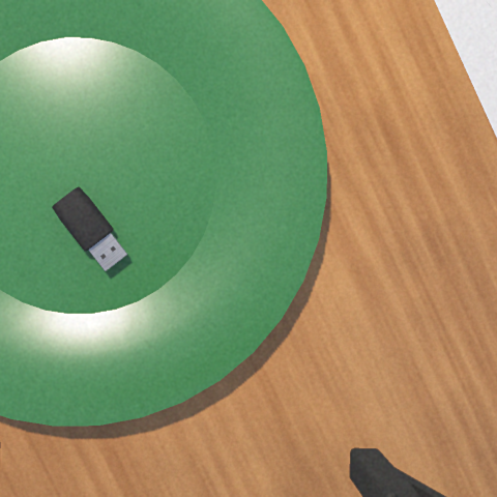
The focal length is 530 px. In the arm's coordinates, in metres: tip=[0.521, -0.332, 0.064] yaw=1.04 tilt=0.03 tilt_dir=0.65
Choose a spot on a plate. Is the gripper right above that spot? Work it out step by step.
Plate: pixel (47, 123)
Where the gripper would land: (171, 365)
Error right in the picture ≈ -0.058 m
Error up in the picture ≈ 0.102 m
Picture right, in the arm's axes = (cos(yaw), sin(yaw)) = (cos(1.04), sin(1.04)) = (0.506, 0.862)
Picture up, in the arm's axes = (-sin(yaw), cos(yaw)) = (-0.862, 0.506)
Move = error right × picture right + error up × picture up = -0.058 × (0.506, 0.862) + 0.102 × (-0.862, 0.506) = (-0.117, 0.002) m
New position = tip + move = (0.521, -0.332) + (-0.117, 0.002) = (0.404, -0.330) m
Length of the move = √((-0.117)² + 0.002²) = 0.117 m
Lined up (within 0.02 m)? 0.117 ≥ 0.02, so no
